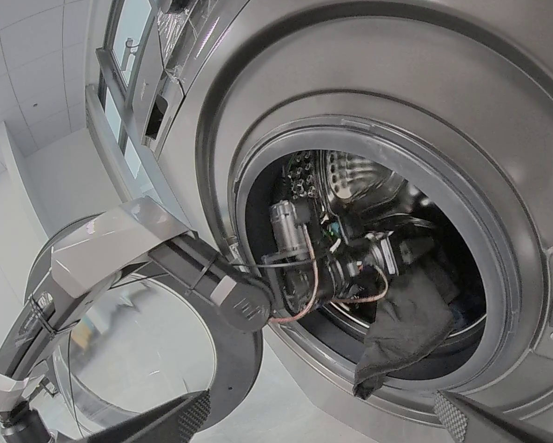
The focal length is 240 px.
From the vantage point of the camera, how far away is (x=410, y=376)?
219mm

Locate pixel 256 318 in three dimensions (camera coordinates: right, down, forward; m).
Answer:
(-0.023, 0.097, 0.233)

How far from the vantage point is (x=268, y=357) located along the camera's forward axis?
2.791 feet

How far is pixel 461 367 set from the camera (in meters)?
0.152

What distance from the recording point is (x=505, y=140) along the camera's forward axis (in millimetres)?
85

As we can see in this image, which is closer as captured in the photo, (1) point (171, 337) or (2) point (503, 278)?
(2) point (503, 278)

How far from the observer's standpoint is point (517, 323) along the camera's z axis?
101 mm

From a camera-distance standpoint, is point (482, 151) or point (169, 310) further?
point (169, 310)

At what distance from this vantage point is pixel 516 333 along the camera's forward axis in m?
0.102

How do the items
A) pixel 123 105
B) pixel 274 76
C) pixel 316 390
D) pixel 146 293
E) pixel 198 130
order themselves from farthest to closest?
pixel 123 105
pixel 316 390
pixel 146 293
pixel 198 130
pixel 274 76

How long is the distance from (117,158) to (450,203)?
3757mm

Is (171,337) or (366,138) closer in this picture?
(366,138)

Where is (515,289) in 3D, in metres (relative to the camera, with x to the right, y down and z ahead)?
(0.144, 0.034, 0.099)

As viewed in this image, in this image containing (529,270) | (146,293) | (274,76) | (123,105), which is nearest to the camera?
(529,270)

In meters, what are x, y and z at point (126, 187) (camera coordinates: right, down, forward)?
(-1.986, -0.500, 3.043)

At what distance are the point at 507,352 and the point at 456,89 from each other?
0.596 ft

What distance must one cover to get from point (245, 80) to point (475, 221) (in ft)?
0.647

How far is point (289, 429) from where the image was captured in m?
0.512

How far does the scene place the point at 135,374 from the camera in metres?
0.356

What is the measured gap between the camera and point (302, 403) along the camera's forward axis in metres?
0.580

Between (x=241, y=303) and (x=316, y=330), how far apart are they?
173 millimetres

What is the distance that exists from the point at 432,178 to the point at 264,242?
255 millimetres

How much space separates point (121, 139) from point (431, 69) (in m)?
3.785
